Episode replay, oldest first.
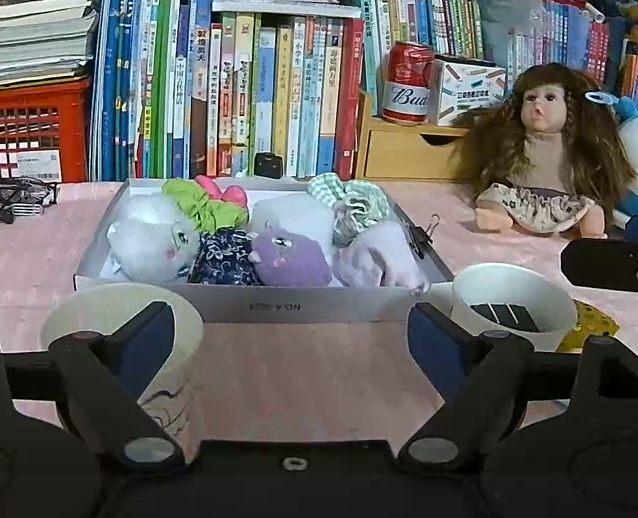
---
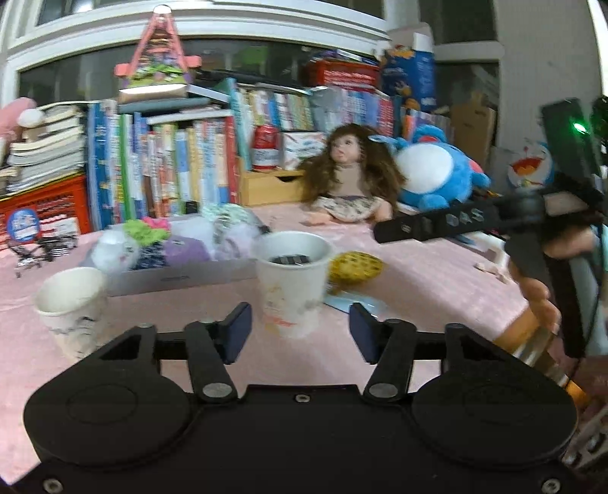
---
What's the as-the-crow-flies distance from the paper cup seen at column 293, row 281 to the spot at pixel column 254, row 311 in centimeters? ~9.5cm
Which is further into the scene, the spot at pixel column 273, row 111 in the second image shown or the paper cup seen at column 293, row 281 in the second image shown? the spot at pixel column 273, row 111 in the second image shown
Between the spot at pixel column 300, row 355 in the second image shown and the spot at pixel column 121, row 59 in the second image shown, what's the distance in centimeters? ~91.3cm
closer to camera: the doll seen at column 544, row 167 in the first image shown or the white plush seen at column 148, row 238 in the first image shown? the white plush
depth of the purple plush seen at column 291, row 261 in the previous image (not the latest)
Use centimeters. ~37.1cm
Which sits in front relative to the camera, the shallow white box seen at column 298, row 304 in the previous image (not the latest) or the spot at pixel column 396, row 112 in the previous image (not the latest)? the shallow white box seen at column 298, row 304 in the previous image (not the latest)
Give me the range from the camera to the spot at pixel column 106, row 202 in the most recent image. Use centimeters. ~51.8cm
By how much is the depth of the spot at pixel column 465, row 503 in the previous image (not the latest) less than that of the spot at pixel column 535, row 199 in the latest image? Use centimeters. 6.8cm
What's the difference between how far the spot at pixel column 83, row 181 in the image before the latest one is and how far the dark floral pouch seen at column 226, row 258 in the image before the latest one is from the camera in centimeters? ~17.0cm
